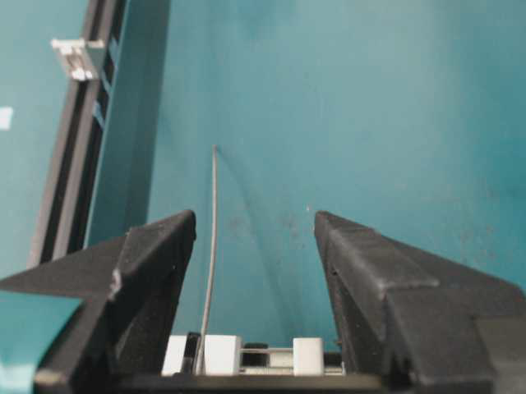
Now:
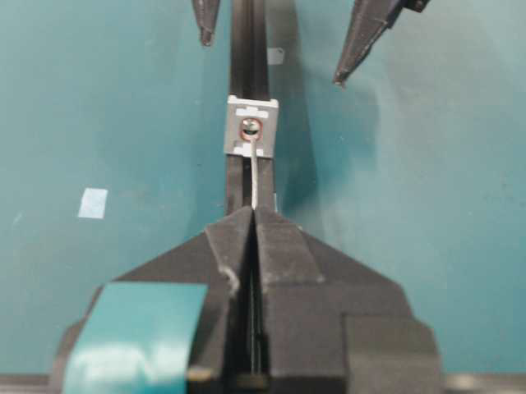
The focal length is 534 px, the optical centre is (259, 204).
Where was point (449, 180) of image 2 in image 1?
[262, 74]
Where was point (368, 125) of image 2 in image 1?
[211, 35]
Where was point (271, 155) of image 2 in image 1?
[96, 75]
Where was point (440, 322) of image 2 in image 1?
[222, 178]
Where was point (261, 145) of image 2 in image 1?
[88, 69]
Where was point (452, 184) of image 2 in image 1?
[263, 77]
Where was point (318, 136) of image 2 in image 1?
[169, 49]
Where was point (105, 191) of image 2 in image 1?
[11, 108]
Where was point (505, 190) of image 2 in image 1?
[304, 78]
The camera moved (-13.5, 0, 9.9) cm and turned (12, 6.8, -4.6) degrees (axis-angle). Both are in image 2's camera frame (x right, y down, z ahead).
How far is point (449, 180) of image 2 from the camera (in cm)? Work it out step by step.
In image 1: (262, 74)
Lens distortion: small
Corrected for the turn = (262, 74) rotated by (-12, -6.8, 4.6) degrees = (205, 186)
Disparity in x = 205 - 449 = -244 px
Pixels from centre = 205 - 259 = -54 px
Depth = (focal length * move right - pixels from centre * move ahead) / disparity = (534 * (-13.5) - (-54) * 9.9) / (-244) = (-7209 - (-534.6)) / (-244) = -6674.4 / (-244) = 27.4 cm
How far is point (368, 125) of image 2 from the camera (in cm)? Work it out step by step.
In image 1: (211, 35)
Lens distortion: small
Corrected for the turn = (211, 35) rotated by (-12, -6.8, 4.6) degrees = (159, 145)
Disparity in x = 159 - 368 = -209 px
Pixels from centre = 159 - 259 = -100 px
Depth = (focal length * move right - pixels from centre * move ahead) / disparity = (534 * (-13.5) - (-100) * 9.9) / (-209) = (-7209 - (-990)) / (-209) = -6219 / (-209) = 29.8 cm
